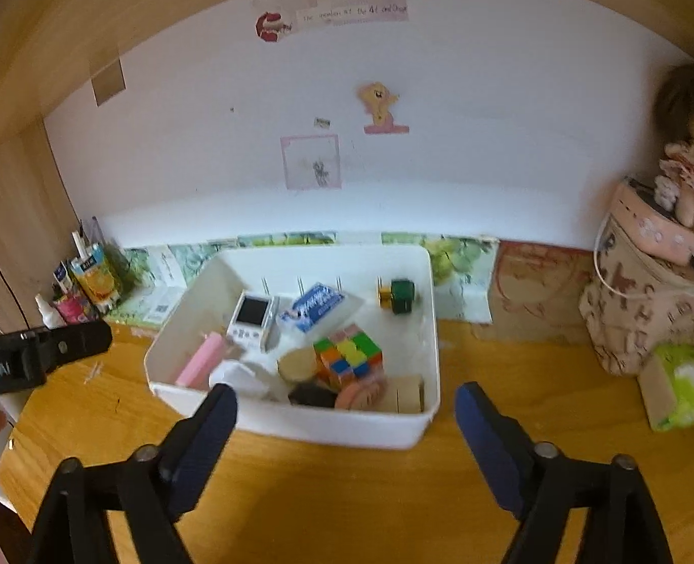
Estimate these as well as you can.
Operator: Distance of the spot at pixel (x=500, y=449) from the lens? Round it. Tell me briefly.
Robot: Looks like 7 centimeters.
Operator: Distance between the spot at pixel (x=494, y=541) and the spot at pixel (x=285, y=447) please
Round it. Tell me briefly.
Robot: Approximately 24 centimeters.
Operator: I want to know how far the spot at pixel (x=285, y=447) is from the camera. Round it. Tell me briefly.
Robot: About 30 centimeters.
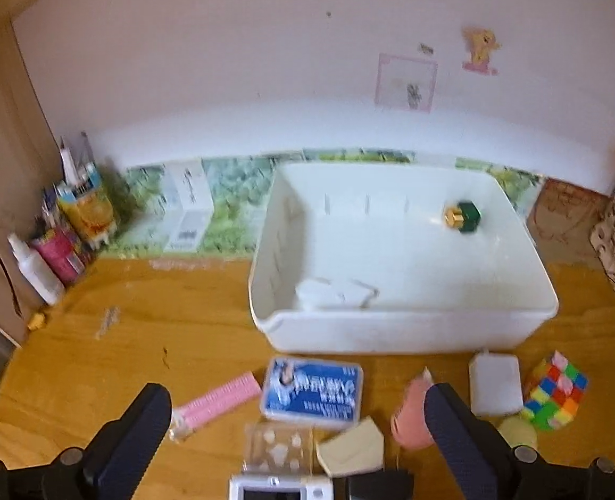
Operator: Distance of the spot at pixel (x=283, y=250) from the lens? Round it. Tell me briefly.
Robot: Looks like 44 centimeters.
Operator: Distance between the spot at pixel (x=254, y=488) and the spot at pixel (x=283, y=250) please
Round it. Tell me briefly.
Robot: Approximately 30 centimeters.
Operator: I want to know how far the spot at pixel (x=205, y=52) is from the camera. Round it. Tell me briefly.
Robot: About 35 centimeters.
